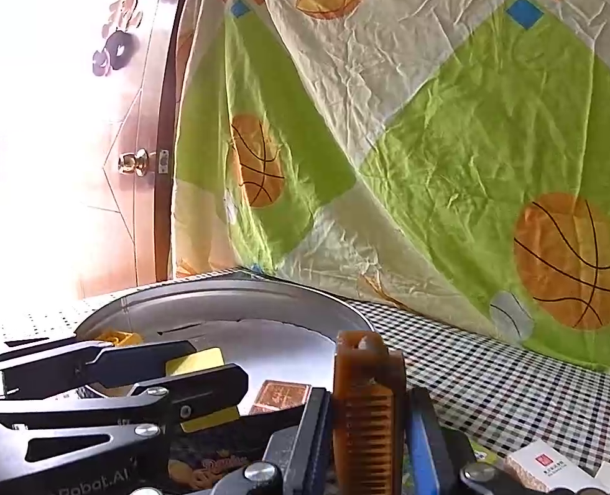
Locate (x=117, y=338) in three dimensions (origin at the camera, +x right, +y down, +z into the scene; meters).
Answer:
(-0.177, 0.077, 0.319)

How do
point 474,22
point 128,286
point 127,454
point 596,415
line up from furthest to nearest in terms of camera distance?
point 128,286, point 474,22, point 596,415, point 127,454

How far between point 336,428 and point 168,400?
58 mm

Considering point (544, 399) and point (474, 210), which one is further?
point (474, 210)

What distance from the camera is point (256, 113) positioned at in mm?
641

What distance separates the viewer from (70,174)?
3.957ft

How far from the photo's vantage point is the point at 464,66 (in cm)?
40.9

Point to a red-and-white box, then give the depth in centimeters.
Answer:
(541, 466), 18.7 centimeters

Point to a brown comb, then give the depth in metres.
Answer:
(365, 431), 0.107 metres

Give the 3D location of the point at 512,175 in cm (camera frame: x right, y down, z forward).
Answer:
(23.6, -9.1, 39.4)

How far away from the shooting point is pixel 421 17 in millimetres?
435

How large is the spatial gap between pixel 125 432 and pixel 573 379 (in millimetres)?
449

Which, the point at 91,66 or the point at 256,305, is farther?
the point at 91,66

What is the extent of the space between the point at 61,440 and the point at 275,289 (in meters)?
0.359

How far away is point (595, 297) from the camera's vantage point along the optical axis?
345 mm

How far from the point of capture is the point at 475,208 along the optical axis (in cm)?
43.1

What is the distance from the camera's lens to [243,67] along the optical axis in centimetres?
64.8

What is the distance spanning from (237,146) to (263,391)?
0.485m

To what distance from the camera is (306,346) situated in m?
0.395
